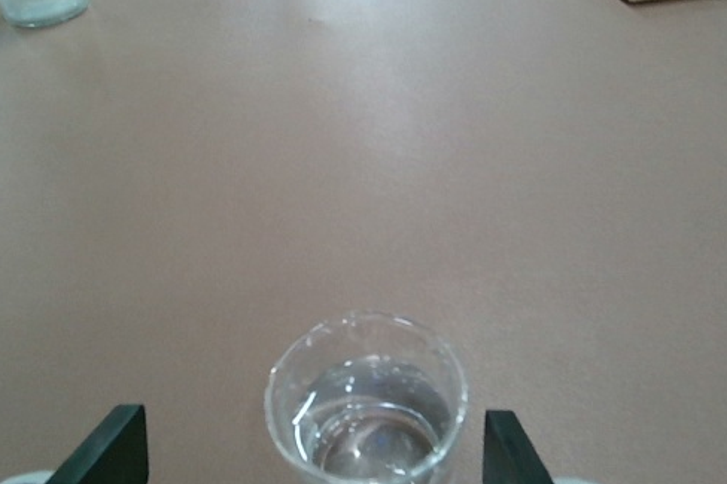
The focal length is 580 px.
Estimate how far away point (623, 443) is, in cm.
18.1
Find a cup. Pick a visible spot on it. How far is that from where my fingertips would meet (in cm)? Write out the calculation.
Where the fingertips would meet: pixel (320, 420), depth ≈ 16.4 cm
Cup: pixel (367, 437), depth ≈ 16.6 cm
Forward = object depth − fingertip depth = 16.6 − 16.4 = 0.2 cm
Right of the fingertips ≈ 1.3 cm
Down from the fingertips ≈ 0.5 cm
Distance = √(forward² + right² + down²) = √(0.2² + 1.3² + 0.5²) = 1.4 cm
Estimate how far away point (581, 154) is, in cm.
29.6
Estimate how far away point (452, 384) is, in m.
0.156
